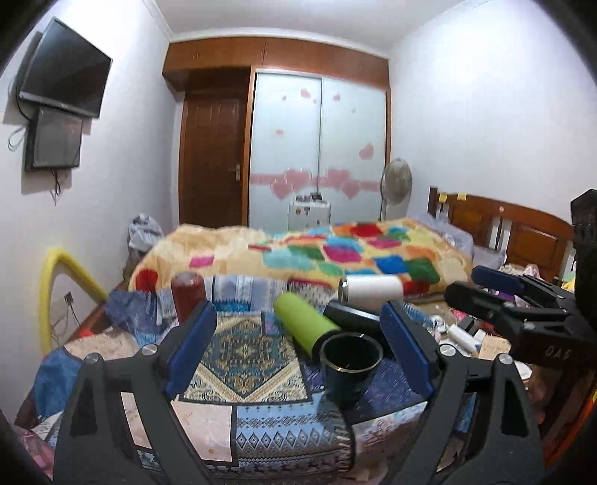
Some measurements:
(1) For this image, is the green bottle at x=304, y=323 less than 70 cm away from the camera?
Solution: yes
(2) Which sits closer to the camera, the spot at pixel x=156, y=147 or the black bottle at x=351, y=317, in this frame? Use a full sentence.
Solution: Comparing the spot at pixel x=156, y=147 with the black bottle at x=351, y=317, the nearer to the camera is the black bottle at x=351, y=317.
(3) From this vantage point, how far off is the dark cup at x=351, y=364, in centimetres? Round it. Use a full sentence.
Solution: The dark cup at x=351, y=364 has a depth from the camera of 28 cm.
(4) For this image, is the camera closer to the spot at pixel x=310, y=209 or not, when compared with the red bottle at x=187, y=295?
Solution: no
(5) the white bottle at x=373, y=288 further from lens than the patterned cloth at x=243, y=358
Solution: yes
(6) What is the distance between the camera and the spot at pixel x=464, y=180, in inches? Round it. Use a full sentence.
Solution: Along the camera's viewing axis, the spot at pixel x=464, y=180 is 51 in out.
